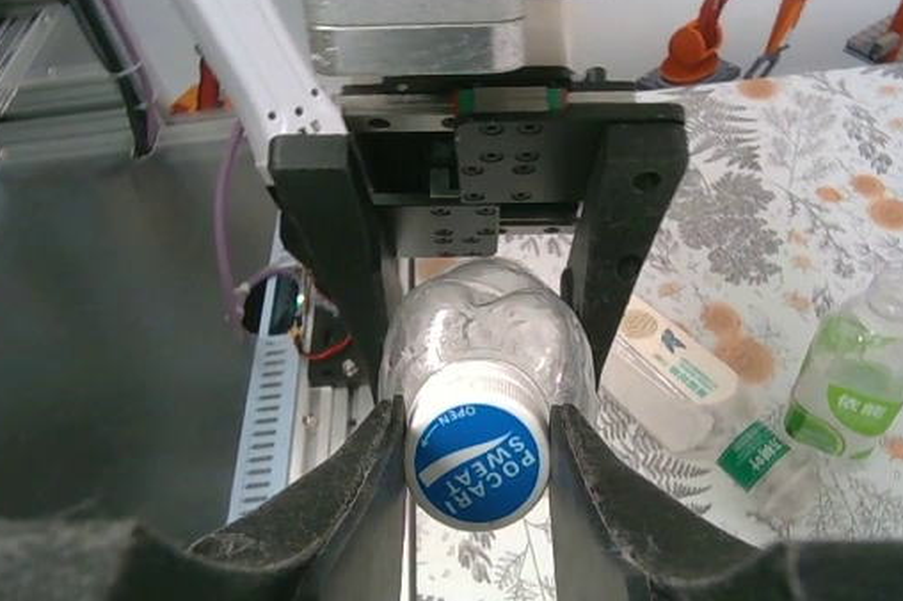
Turn this picture upside down. Is the green label at (749,456) then on the right or left of the white cap at (477,447)?
Answer: left
After rotating this photo by 180 degrees, is the translucent green bottle at (864,358) to the left or right of the white cap at (477,447)?
Answer: left
To crop the green label at (749,456) out of the photo while keeping the translucent green bottle at (864,358), which edge should you trim from: top or bottom?
Answer: bottom
Held up at the same distance, which would hide a smaller area of the wall behind it, the translucent green bottle at (864,358) or the green label at (749,456)?
Answer: the green label
In a camera frame with z pointing forward, is the z-offset from the translucent green bottle at (864,358) to the white cap at (477,447) positive or negative?
Answer: negative
A hand reaching in from which edge of the photo is more likely to knock the translucent green bottle at (864,358), left or right?
Answer: right
